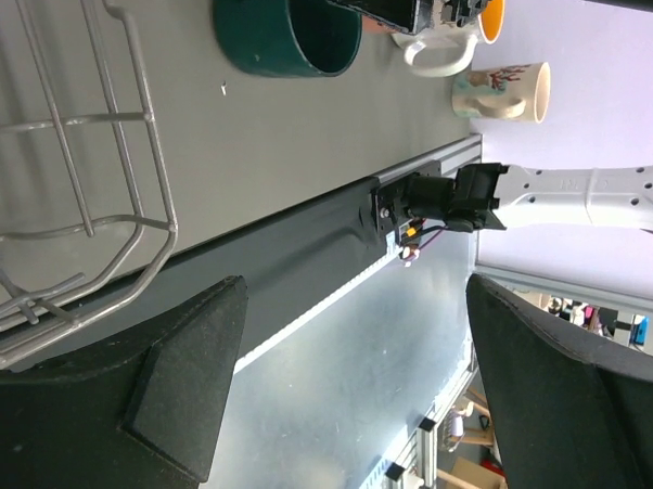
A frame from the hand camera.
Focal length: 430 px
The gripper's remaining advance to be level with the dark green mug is 210mm.
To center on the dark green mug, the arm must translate left.
